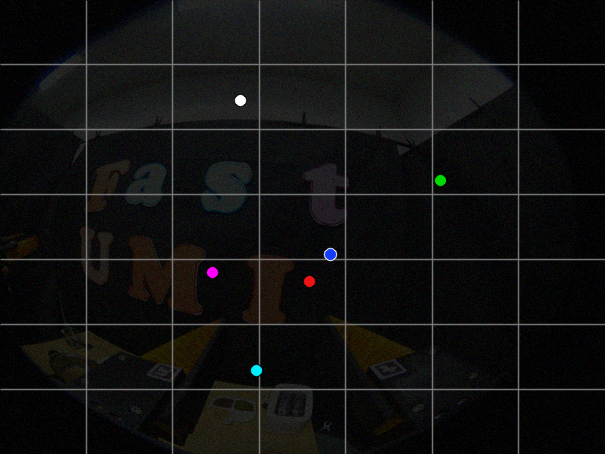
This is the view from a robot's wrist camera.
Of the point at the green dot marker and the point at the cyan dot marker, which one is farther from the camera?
the point at the green dot marker
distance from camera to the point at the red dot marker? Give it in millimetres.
around 708 millimetres
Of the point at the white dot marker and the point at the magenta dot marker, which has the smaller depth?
the point at the magenta dot marker
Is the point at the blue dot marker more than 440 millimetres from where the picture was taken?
yes
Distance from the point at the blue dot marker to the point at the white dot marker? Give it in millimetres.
around 1563 millimetres
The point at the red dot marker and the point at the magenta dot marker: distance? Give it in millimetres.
around 353 millimetres
